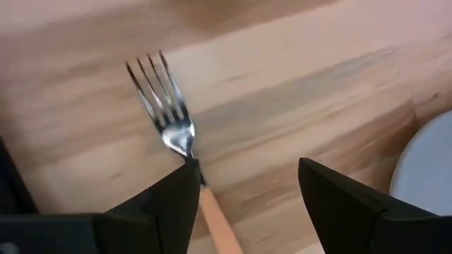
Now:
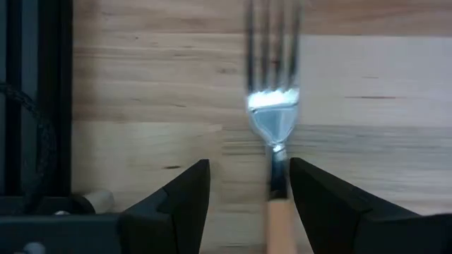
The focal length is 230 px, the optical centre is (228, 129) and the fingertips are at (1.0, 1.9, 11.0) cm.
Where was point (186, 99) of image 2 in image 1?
[102, 127]
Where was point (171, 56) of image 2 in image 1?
[77, 99]
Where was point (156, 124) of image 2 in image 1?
[88, 152]
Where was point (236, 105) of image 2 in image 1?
[142, 118]
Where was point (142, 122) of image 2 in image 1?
[77, 154]
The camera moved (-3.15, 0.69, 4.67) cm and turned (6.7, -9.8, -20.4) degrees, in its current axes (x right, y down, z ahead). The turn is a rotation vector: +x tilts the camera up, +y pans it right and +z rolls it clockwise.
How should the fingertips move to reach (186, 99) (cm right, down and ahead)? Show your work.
Match in image 1: (102, 127)
Lens distortion: small
With the camera's turn undone = (102, 127) rotated by (-6.7, 9.8, 20.4) degrees = (152, 119)
Parallax in x = 152 - 186 = -34 px
Pixels from centre = 152 - 228 = -76 px
Depth = (focal length * move right - pixels from centre * move ahead) / parallax = (230 * (-3.15) - (-76) * 4.67) / (-34) = (-724.5 - (-354.92)) / (-34) = -369.58 / (-34) = 10.9 cm
Right of the camera = (x - centre x) * depth / focal length = (186 - 228) * 10.9 / 230 = -2.0 cm
Down from the camera = (y - centre y) * depth / focal length = (99 - 129) * 10.9 / 230 = -1.4 cm
Offset = (right, down, depth) - fingertips = (-2.0, -1.4, 10.9) - (1.0, 1.9, 11.0) = (-3.0, -3.3, -0.1) cm
Would the fingertips close on that exact spot? no
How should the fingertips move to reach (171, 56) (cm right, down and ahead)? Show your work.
Match in image 1: (77, 99)
Lens distortion: small
With the camera's turn undone = (77, 99) rotated by (-6.7, 9.8, 20.4) degrees = (142, 88)
Parallax in y = 88 - 56 = 32 px
Pixels from centre = 88 - 129 = -41 px
Depth = (focal length * move down - pixels from centre * move ahead) / parallax = (230 * 0.69 - (-41) * 4.67) / 32 = (158.7 - (-191.47)) / 32 = 350.17 / 32 = 10.9 cm
Right of the camera = (x - centre x) * depth / focal length = (171 - 228) * 10.9 / 230 = -2.7 cm
Down from the camera = (y - centre y) * depth / focal length = (56 - 129) * 10.9 / 230 = -3.5 cm
Offset = (right, down, depth) - fingertips = (-2.7, -3.5, 10.9) - (1.0, 1.9, 11.0) = (-3.7, -5.4, -0.1) cm
Would the fingertips close on that exact spot? no
